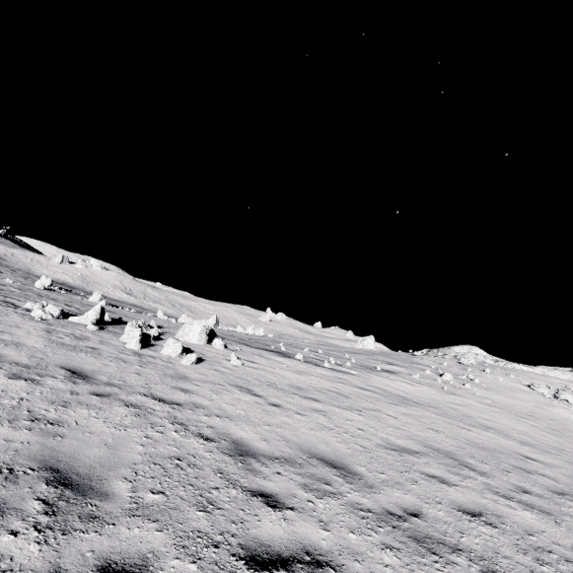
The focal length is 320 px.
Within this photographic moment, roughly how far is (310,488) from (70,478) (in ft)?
10.4

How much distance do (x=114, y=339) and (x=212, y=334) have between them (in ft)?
20.1

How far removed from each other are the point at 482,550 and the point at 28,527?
17.8 feet

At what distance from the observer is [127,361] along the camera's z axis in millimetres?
8863

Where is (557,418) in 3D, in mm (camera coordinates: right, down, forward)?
(15471, 7650, 18412)

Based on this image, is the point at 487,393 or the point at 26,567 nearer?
the point at 26,567

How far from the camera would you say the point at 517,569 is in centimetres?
409

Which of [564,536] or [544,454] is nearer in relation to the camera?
[564,536]

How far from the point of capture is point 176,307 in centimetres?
7344

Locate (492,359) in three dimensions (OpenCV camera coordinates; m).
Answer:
(24.80, 9.00, 38.79)

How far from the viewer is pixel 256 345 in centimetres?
1851

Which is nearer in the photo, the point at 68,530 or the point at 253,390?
the point at 68,530

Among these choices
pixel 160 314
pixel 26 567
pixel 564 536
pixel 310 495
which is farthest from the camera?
pixel 160 314

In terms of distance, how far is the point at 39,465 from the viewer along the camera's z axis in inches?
138

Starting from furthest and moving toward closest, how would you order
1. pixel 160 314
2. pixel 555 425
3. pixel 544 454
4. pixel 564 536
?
pixel 160 314
pixel 555 425
pixel 544 454
pixel 564 536

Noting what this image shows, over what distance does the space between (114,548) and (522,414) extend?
20.4 meters

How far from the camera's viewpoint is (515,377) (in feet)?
92.4

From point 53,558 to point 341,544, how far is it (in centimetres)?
289

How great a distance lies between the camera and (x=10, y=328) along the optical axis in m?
9.22

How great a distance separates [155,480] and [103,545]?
113 cm

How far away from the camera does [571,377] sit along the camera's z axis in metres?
35.9

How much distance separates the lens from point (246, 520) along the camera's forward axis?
3.55 meters

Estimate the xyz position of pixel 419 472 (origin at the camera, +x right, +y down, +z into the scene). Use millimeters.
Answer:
(2688, 3810, 6388)
